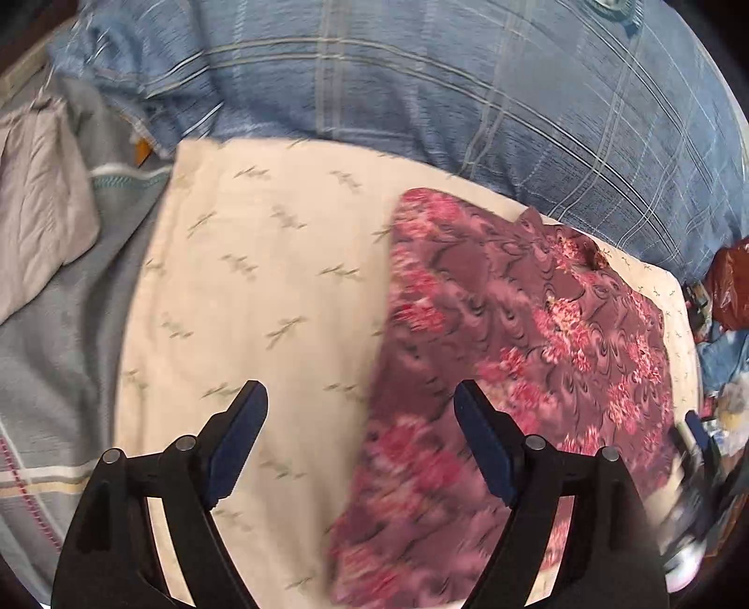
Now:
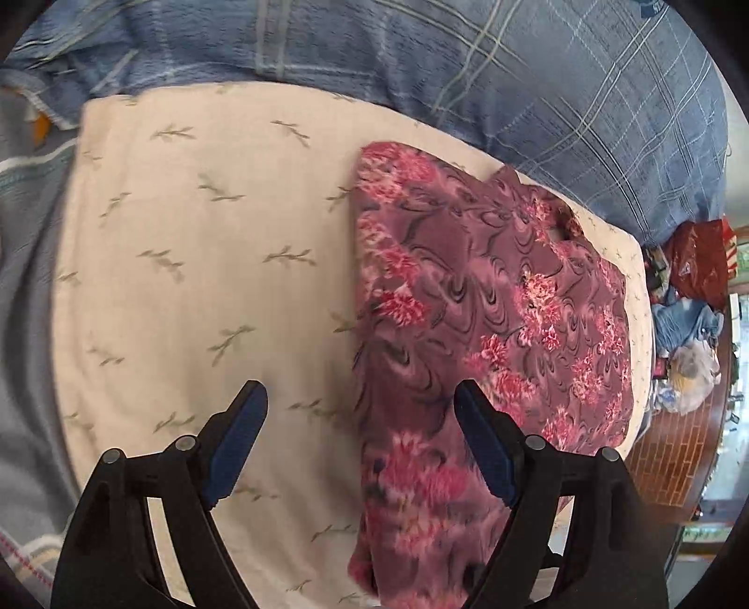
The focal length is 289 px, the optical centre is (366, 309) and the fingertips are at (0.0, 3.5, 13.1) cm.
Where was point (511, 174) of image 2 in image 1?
[534, 214]
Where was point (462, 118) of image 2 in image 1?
[491, 170]
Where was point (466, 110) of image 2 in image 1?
[493, 163]
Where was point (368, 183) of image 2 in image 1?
[404, 221]
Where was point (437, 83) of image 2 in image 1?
[464, 140]
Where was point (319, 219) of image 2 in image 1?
[367, 247]
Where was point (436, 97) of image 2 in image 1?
[465, 152]
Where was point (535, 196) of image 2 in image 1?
[561, 234]
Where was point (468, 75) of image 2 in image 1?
[488, 129]
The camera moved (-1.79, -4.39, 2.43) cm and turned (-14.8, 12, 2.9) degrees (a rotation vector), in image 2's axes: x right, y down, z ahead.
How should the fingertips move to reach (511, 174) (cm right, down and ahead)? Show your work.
Same point in image 1: (534, 214)
Lens distortion: too large to triangulate
Estimated depth ~ 22.5 cm
Right of the camera ~ 13.6 cm
Down from the camera ~ -12.8 cm
Offset = (right, down, depth) - fingertips = (13.6, -12.8, 22.5) - (0.0, 3.5, 13.1) = (13.6, -16.3, 9.4) cm
Would closing now pinch that exact spot? no
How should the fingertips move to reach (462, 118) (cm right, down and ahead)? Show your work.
Same point in image 1: (491, 170)
Lens distortion: too large to triangulate
Estimated depth ~ 20.8 cm
Right of the camera ~ 8.6 cm
Down from the camera ~ -17.2 cm
Offset = (right, down, depth) - fingertips = (8.6, -17.2, 20.8) - (0.0, 3.5, 13.1) = (8.6, -20.7, 7.7) cm
Would closing now pinch that exact spot? no
